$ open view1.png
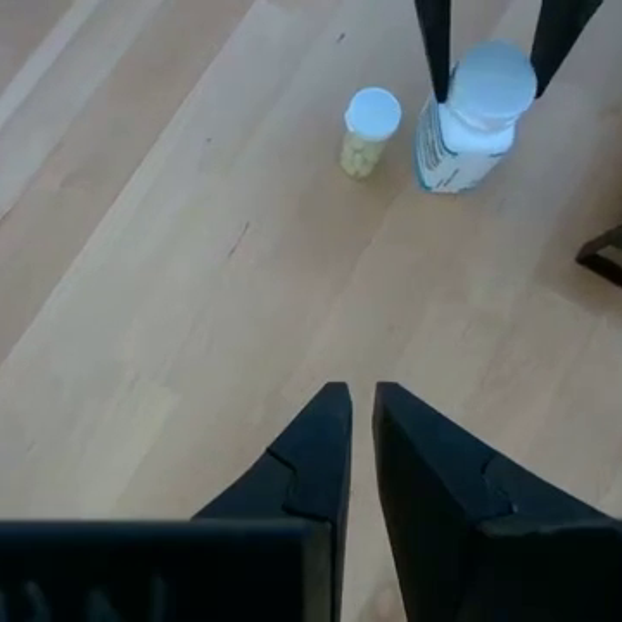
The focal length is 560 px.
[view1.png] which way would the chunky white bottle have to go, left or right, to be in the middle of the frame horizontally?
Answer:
left
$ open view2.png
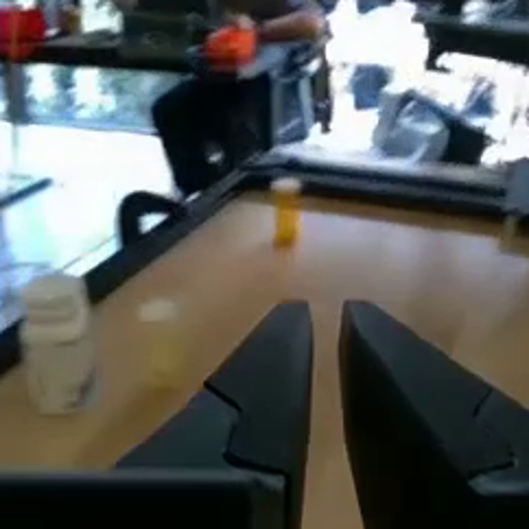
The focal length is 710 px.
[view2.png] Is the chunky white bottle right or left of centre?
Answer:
left
